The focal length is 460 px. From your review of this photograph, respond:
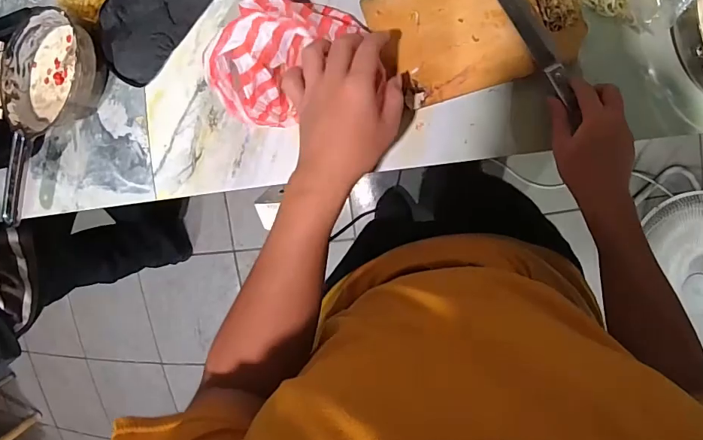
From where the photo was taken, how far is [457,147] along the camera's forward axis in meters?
0.48

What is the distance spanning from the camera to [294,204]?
1.266 ft

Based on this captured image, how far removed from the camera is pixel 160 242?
1378 mm

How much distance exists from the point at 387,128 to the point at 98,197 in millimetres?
402

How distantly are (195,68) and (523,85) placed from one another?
373 mm

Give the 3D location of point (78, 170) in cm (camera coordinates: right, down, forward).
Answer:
(-36.9, -5.7, 54.3)

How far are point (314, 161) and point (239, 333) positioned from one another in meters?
0.16

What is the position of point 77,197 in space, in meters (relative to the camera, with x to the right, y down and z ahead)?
(-0.374, -0.023, 0.551)

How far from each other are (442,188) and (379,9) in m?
0.90

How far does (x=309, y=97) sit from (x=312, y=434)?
0.27m

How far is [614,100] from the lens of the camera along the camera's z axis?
0.40 m

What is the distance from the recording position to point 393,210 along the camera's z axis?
1.44 meters

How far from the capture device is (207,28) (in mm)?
491

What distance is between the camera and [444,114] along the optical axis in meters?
0.47

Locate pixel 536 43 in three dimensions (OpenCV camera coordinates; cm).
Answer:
(19.4, -18.6, 43.7)

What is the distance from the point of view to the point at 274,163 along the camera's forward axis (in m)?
0.51

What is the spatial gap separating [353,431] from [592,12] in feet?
1.60

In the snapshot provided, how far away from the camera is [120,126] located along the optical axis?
526mm
